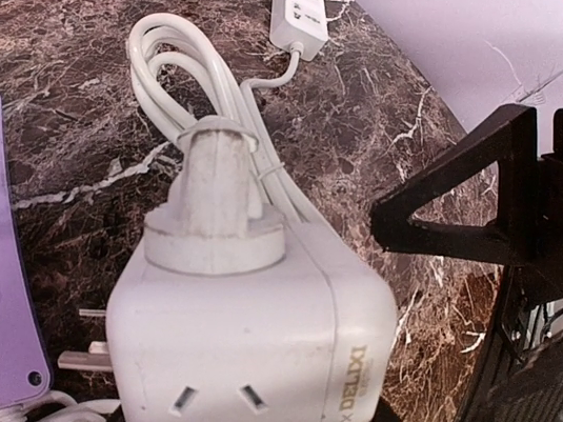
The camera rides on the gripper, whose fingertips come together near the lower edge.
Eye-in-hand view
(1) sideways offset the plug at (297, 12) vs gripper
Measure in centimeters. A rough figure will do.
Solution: right 4 cm
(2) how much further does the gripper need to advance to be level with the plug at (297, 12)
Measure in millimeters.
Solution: around 298 mm
